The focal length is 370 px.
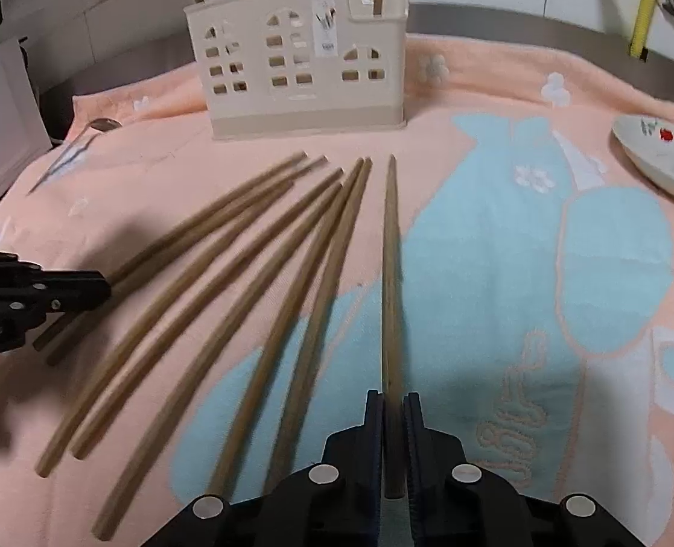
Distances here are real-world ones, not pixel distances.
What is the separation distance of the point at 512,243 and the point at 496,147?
13.4cm

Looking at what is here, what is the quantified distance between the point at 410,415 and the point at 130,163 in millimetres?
378

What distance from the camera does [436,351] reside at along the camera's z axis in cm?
14.9

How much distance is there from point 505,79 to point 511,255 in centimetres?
28.3

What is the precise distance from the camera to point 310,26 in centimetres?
25.4

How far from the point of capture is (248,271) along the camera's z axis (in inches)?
7.78

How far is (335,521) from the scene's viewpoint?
62mm

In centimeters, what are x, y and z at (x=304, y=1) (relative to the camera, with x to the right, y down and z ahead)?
(-3.4, -21.8, 23.8)

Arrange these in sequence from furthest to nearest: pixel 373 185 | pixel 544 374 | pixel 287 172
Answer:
pixel 287 172 → pixel 373 185 → pixel 544 374

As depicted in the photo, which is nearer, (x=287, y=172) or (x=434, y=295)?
(x=434, y=295)

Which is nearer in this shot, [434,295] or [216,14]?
[434,295]

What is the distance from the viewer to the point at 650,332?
0.136 meters

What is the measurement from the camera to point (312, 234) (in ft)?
0.702

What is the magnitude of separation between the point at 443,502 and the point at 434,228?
0.165 meters

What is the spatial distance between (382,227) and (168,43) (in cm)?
43.8

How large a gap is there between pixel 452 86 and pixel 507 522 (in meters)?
0.428

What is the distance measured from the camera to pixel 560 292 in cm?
16.3

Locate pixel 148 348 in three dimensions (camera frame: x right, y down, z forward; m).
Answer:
(-0.094, 0.034, 0.164)

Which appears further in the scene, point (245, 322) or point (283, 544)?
point (245, 322)

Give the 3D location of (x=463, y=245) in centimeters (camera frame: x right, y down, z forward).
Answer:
(6.9, -1.6, 19.6)

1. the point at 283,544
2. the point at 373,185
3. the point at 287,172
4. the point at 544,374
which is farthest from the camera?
the point at 287,172

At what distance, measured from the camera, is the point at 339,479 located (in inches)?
2.81

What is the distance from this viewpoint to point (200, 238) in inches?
8.91
